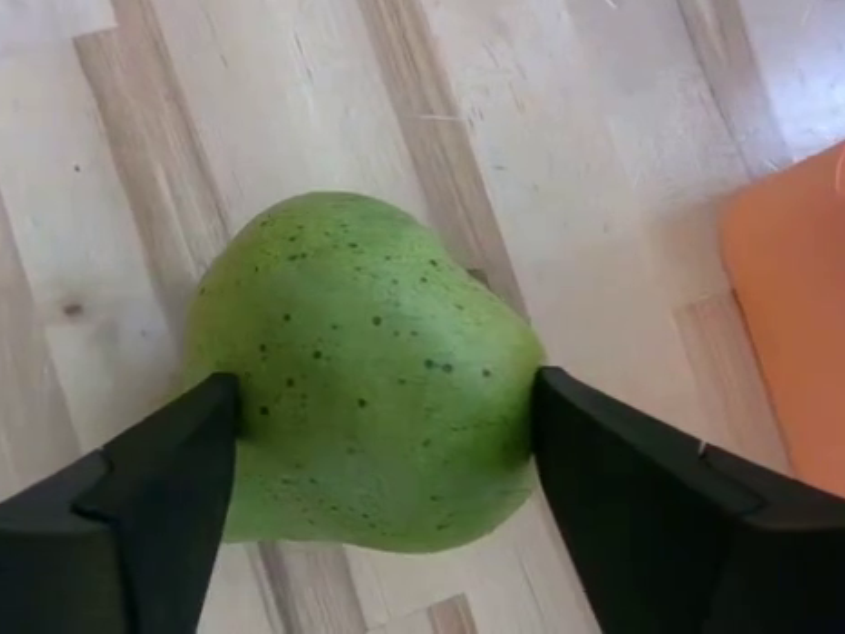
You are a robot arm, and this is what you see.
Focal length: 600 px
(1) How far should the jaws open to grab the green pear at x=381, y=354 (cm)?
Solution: 6.4 cm
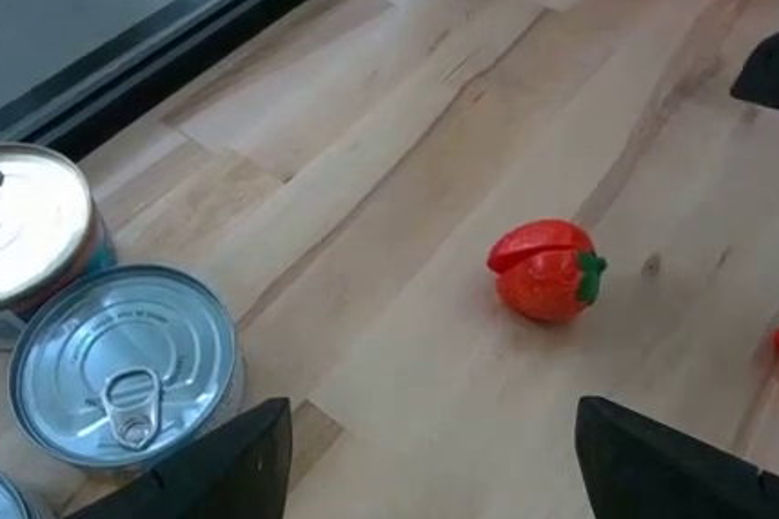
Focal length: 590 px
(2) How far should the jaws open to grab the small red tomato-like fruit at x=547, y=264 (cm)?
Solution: 4.5 cm
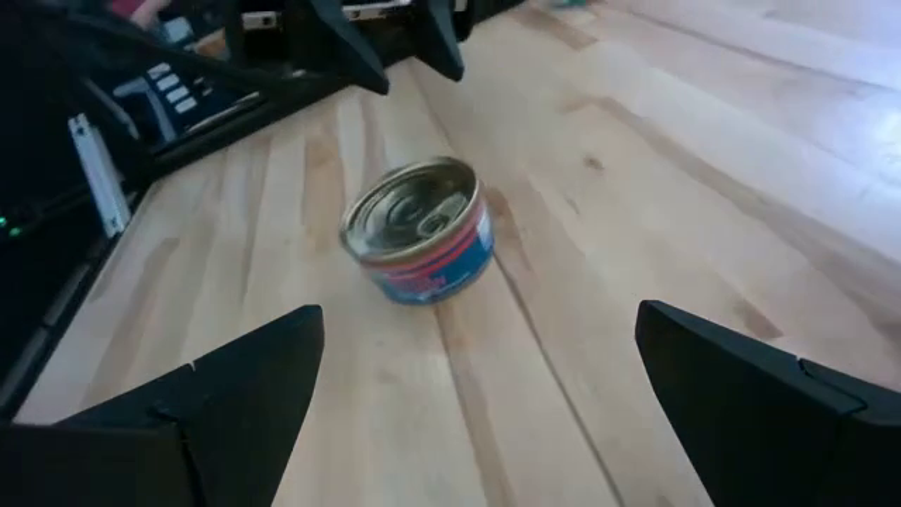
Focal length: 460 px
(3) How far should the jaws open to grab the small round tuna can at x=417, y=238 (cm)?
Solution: 7.7 cm
